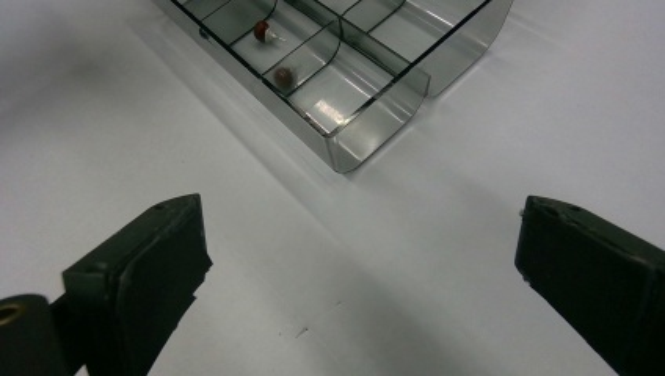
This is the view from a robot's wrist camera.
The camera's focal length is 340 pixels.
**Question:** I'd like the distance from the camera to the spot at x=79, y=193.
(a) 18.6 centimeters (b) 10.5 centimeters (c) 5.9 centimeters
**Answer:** a

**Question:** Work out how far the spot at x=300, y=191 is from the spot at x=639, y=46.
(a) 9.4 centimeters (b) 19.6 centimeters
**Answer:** b

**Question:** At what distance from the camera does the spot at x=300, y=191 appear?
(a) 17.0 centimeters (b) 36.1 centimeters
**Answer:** a

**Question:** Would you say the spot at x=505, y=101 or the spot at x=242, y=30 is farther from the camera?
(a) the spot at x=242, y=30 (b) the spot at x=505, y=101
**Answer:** a

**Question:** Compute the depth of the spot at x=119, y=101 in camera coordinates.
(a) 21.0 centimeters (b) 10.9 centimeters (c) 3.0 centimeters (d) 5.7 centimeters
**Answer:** a

